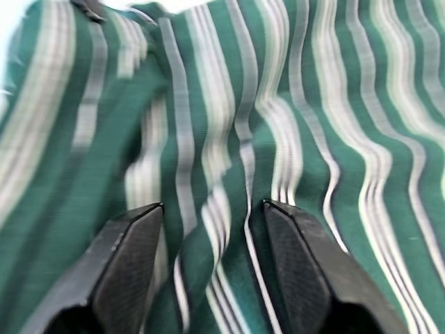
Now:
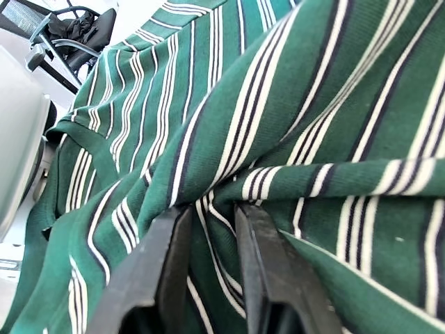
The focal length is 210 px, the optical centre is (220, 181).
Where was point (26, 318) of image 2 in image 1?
out of view
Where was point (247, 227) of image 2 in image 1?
moved
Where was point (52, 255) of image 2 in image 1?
out of view
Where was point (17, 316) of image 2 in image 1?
out of view
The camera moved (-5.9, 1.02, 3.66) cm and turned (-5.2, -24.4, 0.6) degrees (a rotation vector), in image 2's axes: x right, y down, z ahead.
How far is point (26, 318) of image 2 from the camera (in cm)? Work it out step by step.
Match in image 1: out of view, so can't triangulate
Depth ≈ 13.1 cm
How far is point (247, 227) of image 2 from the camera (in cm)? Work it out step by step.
Match in image 1: it moved, so can't triangulate
Depth ≈ 7.8 cm
